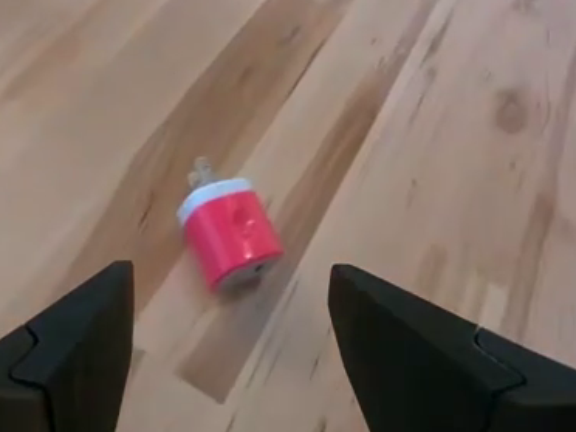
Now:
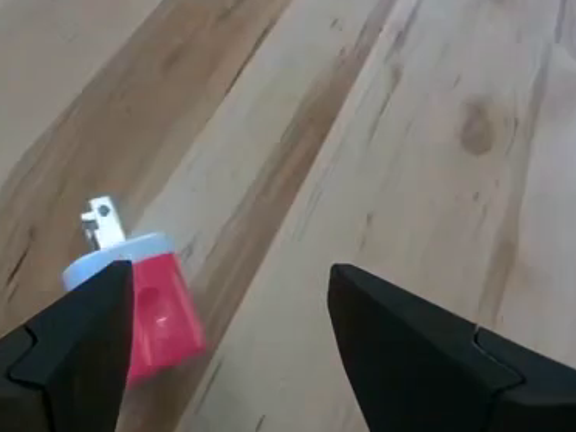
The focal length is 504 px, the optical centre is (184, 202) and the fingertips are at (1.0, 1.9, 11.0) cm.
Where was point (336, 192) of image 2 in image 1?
[384, 164]
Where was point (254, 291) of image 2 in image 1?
[321, 232]
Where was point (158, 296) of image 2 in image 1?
[247, 212]
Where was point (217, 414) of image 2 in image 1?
[297, 318]
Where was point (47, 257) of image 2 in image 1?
[165, 208]
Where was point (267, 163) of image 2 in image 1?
[324, 143]
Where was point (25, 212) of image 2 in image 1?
[146, 183]
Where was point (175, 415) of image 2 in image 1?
[267, 312]
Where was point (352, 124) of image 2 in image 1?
[394, 114]
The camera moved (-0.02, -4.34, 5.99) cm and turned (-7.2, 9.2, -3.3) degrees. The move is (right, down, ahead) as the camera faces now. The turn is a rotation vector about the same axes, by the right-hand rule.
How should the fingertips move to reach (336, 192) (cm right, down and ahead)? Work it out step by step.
In image 1: (384, 164)
Lens distortion: small
Without the rotation = (384, 164) rotated by (7.2, -9.2, 3.3) degrees = (301, 112)
Shift in y = 112 - 192 = -80 px
Pixels from centre = 112 - 202 = -90 px
Depth = (focal length * move down - pixels from centre * move ahead) / shift = (504 * (-4.34) - (-90) * 5.99) / (-80) = (-2187.36 - (-539.1)) / (-80) = -1648.26 / (-80) = 20.6 cm
Right of the camera = (x - centre x) * depth / focal length = (336 - 184) * 20.6 / 504 = 6.2 cm
Down from the camera = (y - centre y) * depth / focal length = (192 - 202) * 20.6 / 504 = -0.4 cm
Offset = (right, down, depth) - fingertips = (6.2, -0.4, 20.6) - (1.0, 1.9, 11.0) = (5.2, -2.3, 9.6) cm
Would the fingertips close on that exact spot? no
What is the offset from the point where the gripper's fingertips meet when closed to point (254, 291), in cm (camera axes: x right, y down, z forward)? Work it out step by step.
In image 1: (321, 232)
Lens distortion: small
Without the rotation = (321, 232) rotated by (7.2, -9.2, 3.3) degrees = (237, 174)
Shift in y = 174 - 291 = -117 px
Pixels from centre = 174 - 202 = -28 px
Depth = (focal length * move down - pixels from centre * move ahead) / shift = (504 * (-4.34) - (-28) * 5.99) / (-117) = (-2187.36 - (-167.72)) / (-117) = -2019.64 / (-117) = 17.3 cm
Right of the camera = (x - centre x) * depth / focal length = (254 - 184) * 17.3 / 504 = 2.4 cm
Down from the camera = (y - centre y) * depth / focal length = (291 - 202) * 17.3 / 504 = 3.1 cm
Offset = (right, down, depth) - fingertips = (2.4, 3.1, 17.3) - (1.0, 1.9, 11.0) = (1.4, 1.2, 6.3) cm
Would the fingertips close on that exact spot? no
